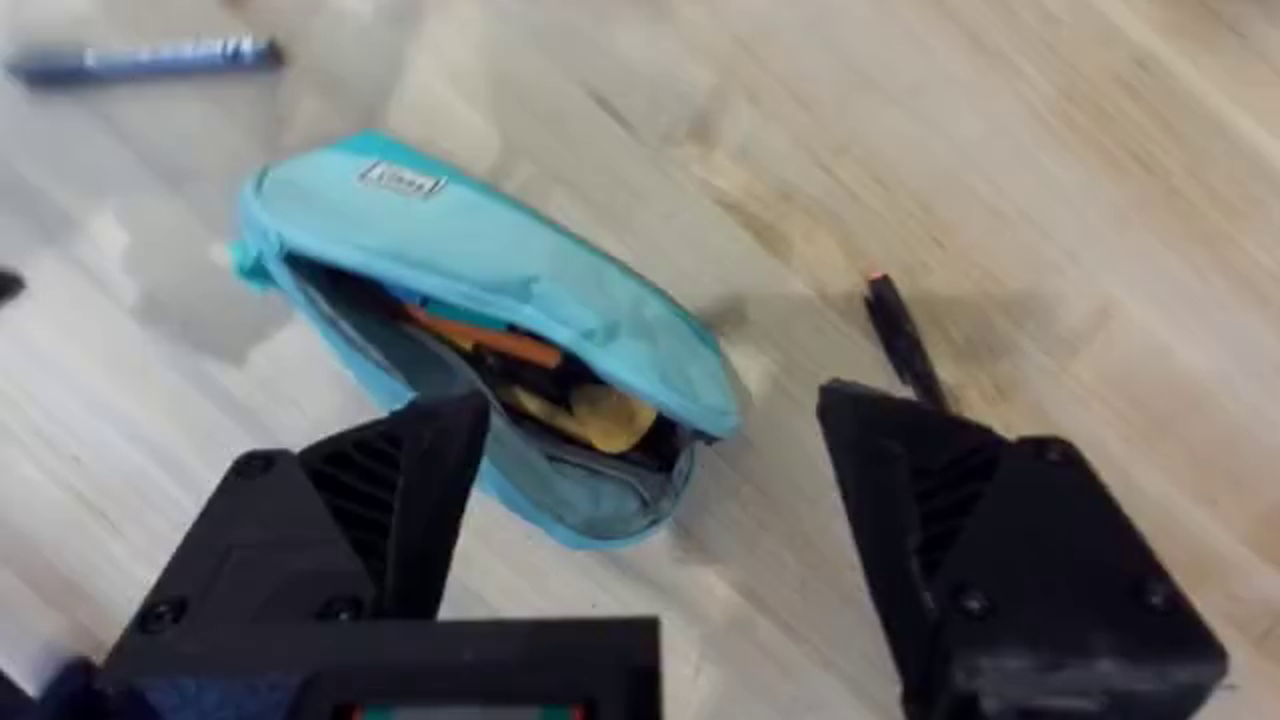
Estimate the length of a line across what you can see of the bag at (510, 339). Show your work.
True size: about 22.7 cm
Endpoints: (287, 161), (686, 480)
Size in the image = sqrt((686 - 287)^2 + (480 - 161)^2) = 511 px
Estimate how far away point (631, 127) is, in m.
0.36
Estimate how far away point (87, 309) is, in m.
0.39
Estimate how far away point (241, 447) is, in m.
0.39
